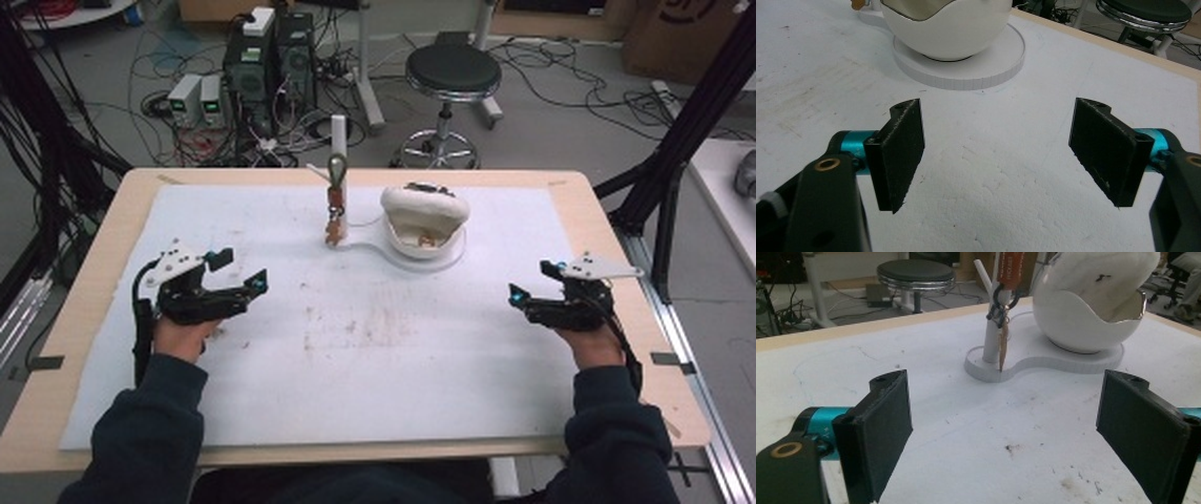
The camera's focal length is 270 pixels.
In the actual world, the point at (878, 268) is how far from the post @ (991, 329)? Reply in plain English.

Around 37.8 inches, point to point.

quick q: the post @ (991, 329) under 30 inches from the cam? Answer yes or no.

yes

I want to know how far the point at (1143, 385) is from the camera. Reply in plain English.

About 3.5 inches from the camera.

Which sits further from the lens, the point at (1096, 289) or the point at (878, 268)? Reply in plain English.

The point at (878, 268) is deeper.

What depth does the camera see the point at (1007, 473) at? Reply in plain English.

7.8 inches, roughly.

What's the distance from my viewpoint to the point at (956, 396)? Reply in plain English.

Around 10.6 inches.

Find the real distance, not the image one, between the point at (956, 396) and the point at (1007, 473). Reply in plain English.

approx 3.9 inches

